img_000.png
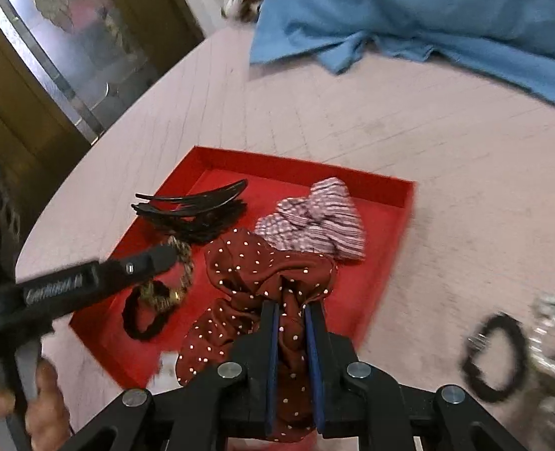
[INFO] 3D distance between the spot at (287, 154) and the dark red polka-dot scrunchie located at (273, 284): 8.9 inches
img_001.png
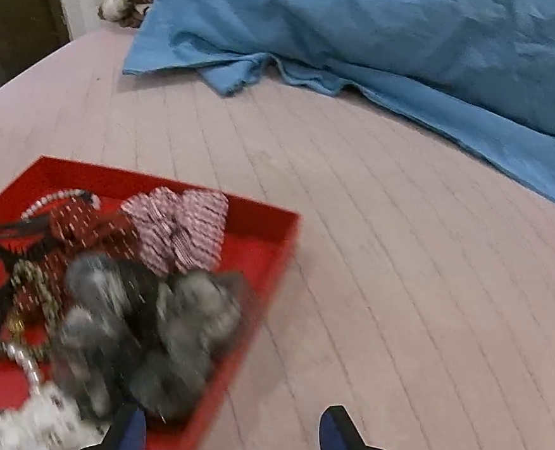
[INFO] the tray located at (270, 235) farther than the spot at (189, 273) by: 3.3 inches
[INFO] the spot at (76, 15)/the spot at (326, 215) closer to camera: the spot at (326, 215)
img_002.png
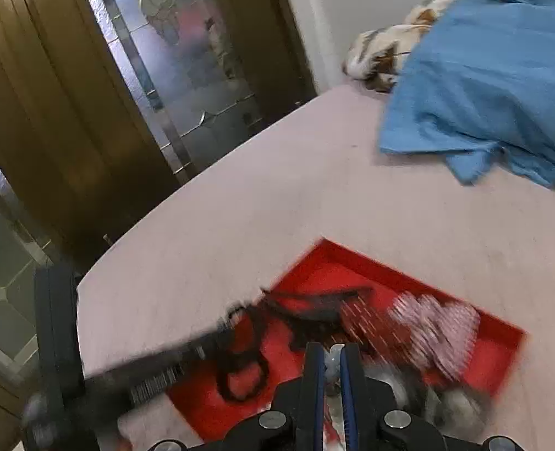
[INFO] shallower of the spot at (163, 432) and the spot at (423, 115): the spot at (163, 432)
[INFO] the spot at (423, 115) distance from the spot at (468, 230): 9.7 inches
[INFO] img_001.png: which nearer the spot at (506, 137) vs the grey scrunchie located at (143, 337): the grey scrunchie located at (143, 337)
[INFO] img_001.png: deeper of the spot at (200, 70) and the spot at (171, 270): the spot at (200, 70)
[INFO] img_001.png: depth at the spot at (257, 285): 9.6 inches
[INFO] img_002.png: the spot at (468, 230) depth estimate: 13.9 inches
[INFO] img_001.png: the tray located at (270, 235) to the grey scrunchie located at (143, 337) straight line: 4.9 inches
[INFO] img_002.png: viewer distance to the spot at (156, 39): 32.3 inches
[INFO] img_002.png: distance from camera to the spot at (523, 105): 13.9 inches
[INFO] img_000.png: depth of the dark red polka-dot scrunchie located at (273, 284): 4.7 inches
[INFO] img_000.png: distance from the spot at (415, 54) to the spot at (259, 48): 9.7 inches
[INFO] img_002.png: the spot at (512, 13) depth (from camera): 16.4 inches
